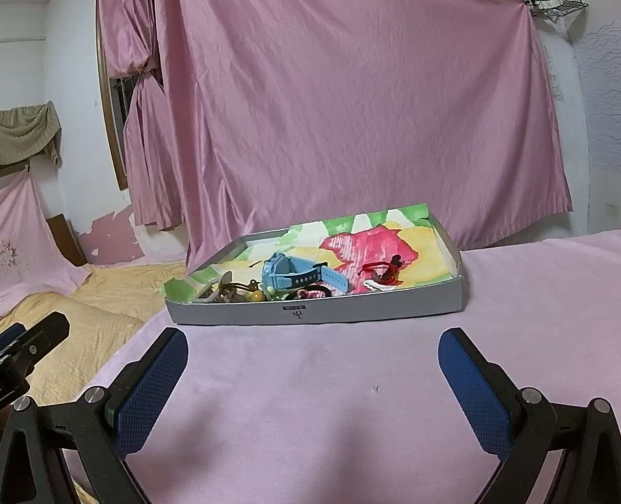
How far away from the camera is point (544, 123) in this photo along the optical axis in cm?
81.1

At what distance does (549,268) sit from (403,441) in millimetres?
272

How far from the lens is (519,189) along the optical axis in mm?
917

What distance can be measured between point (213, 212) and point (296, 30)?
2.637ft

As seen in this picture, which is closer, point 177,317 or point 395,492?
point 395,492

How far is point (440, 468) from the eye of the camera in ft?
0.42

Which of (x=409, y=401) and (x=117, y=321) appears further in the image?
(x=117, y=321)

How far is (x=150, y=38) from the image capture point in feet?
3.78

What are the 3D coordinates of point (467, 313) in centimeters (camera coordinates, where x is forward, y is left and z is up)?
(25.4, -14.9, -6.0)

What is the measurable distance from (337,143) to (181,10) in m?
0.97

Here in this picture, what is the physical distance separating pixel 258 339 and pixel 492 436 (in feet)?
0.85

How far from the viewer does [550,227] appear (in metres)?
1.02

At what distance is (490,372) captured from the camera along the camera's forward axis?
74 millimetres

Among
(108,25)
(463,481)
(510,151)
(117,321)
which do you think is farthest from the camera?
(108,25)

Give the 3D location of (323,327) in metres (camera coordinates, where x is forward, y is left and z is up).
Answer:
(0.292, -0.013, -0.075)

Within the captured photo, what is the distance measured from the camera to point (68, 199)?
1885 mm

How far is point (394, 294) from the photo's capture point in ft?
0.85

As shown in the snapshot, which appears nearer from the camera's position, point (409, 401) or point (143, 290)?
point (409, 401)

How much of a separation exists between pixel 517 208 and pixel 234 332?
1106 mm

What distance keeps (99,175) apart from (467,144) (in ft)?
7.18

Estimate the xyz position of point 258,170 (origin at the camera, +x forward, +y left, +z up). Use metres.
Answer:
(1.099, 0.199, 0.310)

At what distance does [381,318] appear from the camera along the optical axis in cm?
27.7

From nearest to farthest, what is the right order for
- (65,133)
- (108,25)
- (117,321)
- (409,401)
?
(409,401)
(117,321)
(108,25)
(65,133)
